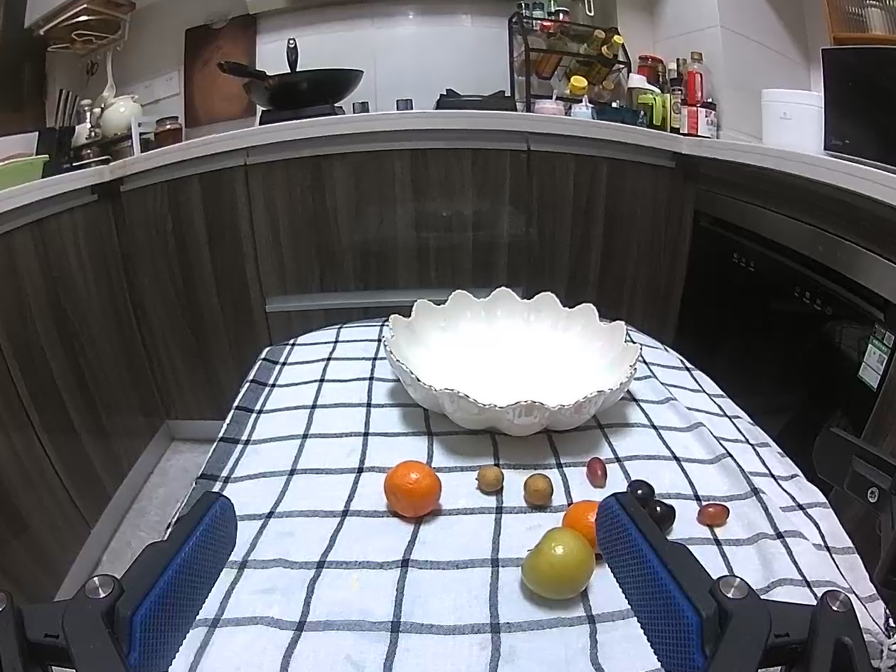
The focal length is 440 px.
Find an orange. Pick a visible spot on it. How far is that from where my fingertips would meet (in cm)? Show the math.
Where the fingertips would meet: at (415, 486), depth ≈ 13.1 cm
Orange: at (412, 489), depth ≈ 31.3 cm
Forward = object depth - fingertip depth = 31.3 - 13.1 = 18.2 cm
Right of the fingertips ≈ -0.3 cm
Down from the fingertips ≈ 5.1 cm
Distance = √(forward² + right² + down²) = √(18.2² + (-0.3)² + 5.1²) = 18.9 cm
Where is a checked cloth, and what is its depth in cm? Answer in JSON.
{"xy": [349, 598], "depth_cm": 26.0}
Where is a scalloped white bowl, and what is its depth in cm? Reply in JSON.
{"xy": [509, 371], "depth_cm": 52.3}
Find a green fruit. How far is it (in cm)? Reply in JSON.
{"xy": [557, 562], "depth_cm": 23.5}
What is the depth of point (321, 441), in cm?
41.2
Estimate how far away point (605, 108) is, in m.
0.84
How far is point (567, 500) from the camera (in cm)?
33.4
